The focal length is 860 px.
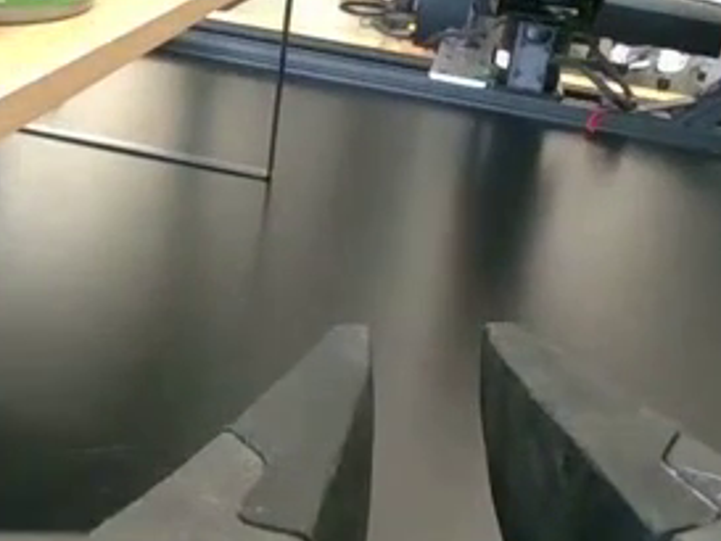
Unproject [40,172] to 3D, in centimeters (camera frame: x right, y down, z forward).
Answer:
(-20.2, -6.2, 53.3)

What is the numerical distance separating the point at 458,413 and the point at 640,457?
31.9 cm

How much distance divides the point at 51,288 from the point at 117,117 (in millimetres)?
241

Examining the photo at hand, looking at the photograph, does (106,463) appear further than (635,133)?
No

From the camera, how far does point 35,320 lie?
40.0cm

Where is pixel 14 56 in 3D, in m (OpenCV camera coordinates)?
(-0.100, -0.062, 0.241)

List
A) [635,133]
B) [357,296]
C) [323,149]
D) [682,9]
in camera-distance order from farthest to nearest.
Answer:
[682,9] → [635,133] → [323,149] → [357,296]

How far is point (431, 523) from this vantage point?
32.6cm

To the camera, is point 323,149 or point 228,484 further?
point 323,149

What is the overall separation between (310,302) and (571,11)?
408mm

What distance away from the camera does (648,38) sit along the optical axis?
1.112 meters

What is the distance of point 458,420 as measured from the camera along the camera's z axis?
15.03 inches

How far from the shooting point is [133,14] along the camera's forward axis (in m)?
0.302

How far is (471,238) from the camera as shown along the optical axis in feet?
1.771

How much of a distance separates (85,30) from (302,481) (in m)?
0.244

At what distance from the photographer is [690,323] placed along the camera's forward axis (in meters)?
0.484

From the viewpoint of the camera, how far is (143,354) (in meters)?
0.390

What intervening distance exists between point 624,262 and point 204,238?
26.0cm

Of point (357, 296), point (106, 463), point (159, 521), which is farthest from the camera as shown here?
point (357, 296)

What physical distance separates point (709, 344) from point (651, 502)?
43.7 cm

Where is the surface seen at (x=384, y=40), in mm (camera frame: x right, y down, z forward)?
(24, -235, 861)

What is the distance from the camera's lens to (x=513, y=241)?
544mm

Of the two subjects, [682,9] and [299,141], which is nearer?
[299,141]
